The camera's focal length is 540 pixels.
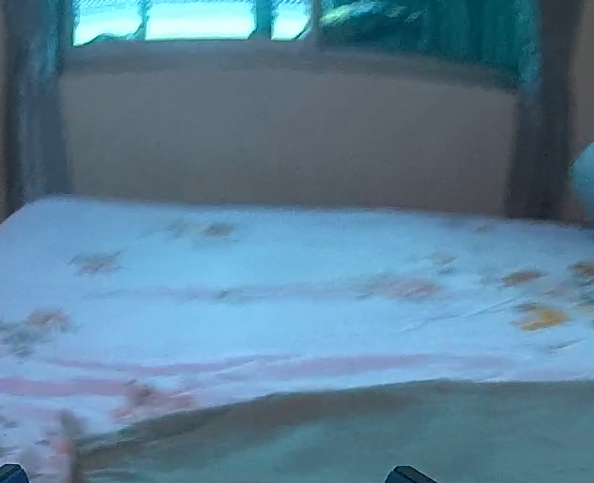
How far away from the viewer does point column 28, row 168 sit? 143.5 centimetres
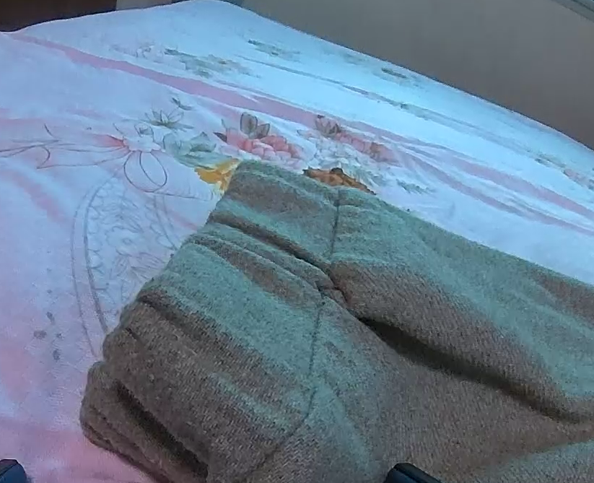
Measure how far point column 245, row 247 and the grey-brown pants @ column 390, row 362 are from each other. 5.6 centimetres
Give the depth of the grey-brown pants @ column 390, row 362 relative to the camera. 16.0 centimetres
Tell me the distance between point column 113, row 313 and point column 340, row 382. 8.0 centimetres
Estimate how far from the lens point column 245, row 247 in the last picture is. 16.4 centimetres
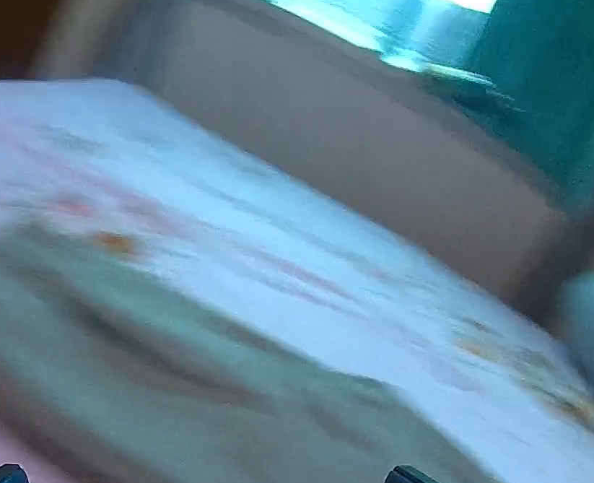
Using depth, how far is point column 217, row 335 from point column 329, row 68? 157.9 centimetres
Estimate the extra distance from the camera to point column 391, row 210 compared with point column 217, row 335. 151.1 centimetres
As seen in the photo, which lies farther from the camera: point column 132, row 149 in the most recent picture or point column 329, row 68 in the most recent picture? Point column 329, row 68 in the most recent picture
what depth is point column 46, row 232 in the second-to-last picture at 20.2 centimetres
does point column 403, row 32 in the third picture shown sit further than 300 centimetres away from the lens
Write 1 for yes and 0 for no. 0
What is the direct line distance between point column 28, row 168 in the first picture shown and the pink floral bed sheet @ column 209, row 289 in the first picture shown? 98.1 centimetres
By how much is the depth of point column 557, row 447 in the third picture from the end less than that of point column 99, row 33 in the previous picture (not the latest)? 16.7 centimetres
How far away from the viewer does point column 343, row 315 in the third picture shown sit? 61.5 centimetres
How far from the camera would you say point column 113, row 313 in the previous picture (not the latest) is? 17.1 centimetres
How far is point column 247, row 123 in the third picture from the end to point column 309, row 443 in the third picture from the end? 136.6 centimetres
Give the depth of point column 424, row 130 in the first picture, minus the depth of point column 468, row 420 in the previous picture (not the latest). 158.6 centimetres
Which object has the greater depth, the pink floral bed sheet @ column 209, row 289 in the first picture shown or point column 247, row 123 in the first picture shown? Point column 247, row 123 in the first picture shown
